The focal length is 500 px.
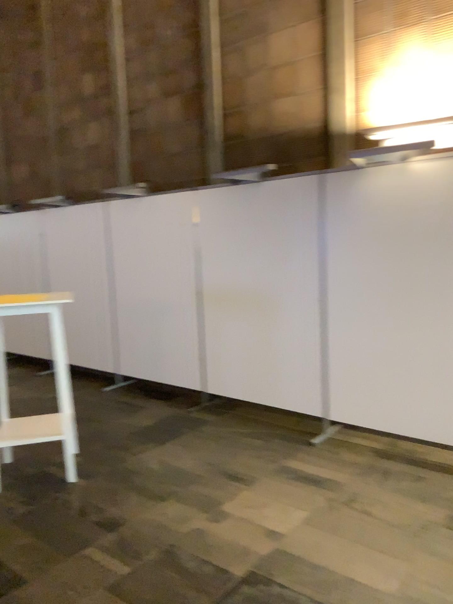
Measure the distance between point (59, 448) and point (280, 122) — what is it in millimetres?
3035

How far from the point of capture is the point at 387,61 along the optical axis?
3.40 meters

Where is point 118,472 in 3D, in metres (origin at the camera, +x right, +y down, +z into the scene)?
(-0.72, 1.13, 3.29)

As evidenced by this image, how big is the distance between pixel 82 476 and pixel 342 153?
286cm

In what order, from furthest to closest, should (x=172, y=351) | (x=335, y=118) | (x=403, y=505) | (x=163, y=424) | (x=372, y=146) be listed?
(x=172, y=351) > (x=163, y=424) > (x=335, y=118) > (x=372, y=146) > (x=403, y=505)

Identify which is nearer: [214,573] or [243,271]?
[214,573]

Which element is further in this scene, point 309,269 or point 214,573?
point 309,269

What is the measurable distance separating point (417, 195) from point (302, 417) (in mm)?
1951

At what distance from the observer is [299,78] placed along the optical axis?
383 cm

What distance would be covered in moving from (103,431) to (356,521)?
2142 millimetres

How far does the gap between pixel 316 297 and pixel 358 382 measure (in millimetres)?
680

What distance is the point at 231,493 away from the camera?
2.97 m

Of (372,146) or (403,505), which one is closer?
(403,505)

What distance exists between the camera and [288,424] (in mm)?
3982

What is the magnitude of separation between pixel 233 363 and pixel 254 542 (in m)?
1.93

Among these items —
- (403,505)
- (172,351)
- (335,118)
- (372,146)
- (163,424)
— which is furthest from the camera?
(172,351)

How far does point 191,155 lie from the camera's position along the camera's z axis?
4621 millimetres

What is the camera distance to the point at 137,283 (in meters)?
4.91

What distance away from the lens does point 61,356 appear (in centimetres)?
313

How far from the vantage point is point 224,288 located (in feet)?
13.9

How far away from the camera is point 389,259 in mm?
3307

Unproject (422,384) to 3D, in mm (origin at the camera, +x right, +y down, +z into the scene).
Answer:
(1274, 552, 3271)

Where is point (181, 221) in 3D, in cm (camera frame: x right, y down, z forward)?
(-41, -70, 447)
